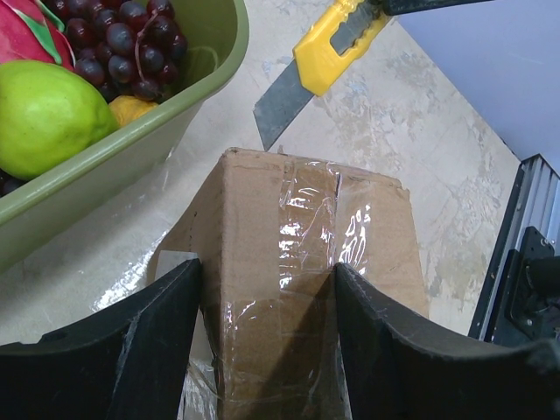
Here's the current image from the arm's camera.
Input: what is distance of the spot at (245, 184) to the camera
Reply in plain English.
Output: The distance between the camera and the spot at (245, 184) comes out to 13.3 centimetres.
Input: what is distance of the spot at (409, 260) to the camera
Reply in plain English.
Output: The distance between the camera and the spot at (409, 260) comes out to 16.0 centimetres.
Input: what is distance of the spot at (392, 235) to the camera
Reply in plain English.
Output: The distance between the camera and the spot at (392, 235) comes out to 15.9 centimetres.
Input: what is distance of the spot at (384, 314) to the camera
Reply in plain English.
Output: The distance between the camera and the spot at (384, 314) comes out to 8.8 centimetres.
